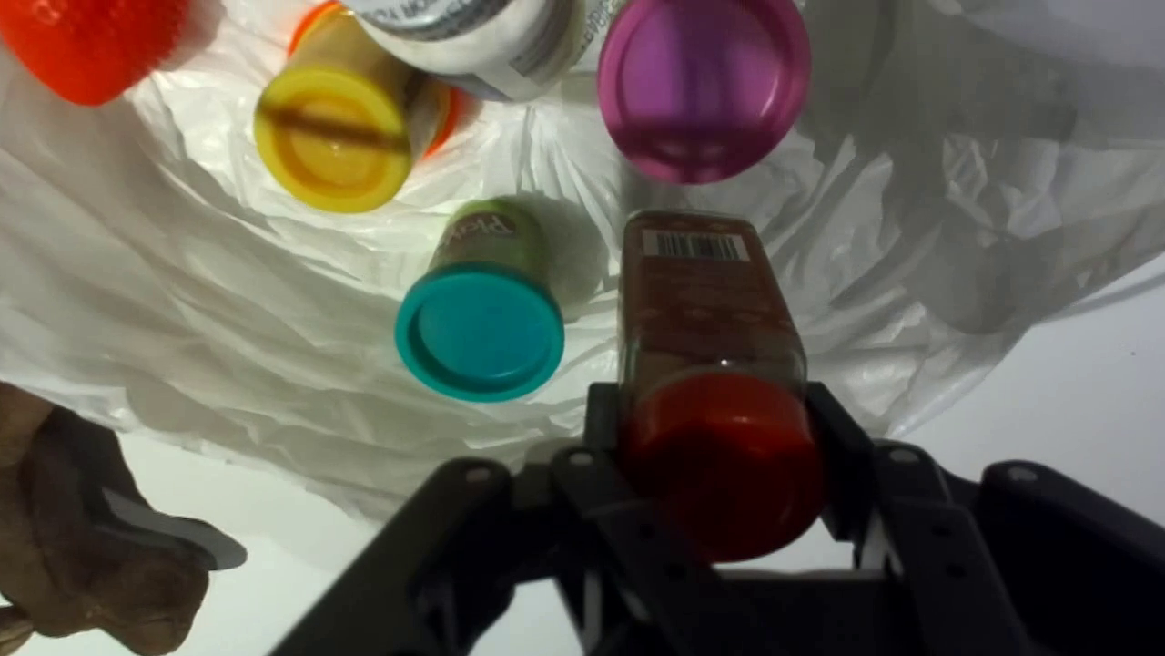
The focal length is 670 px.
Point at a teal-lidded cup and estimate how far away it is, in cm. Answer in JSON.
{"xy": [479, 320], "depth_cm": 20.0}
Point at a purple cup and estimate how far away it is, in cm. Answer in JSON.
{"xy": [705, 57], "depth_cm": 15.8}
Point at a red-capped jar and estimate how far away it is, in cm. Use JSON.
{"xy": [717, 449], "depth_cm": 13.2}
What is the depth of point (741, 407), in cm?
13.2
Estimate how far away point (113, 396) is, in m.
0.174
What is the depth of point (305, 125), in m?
0.162
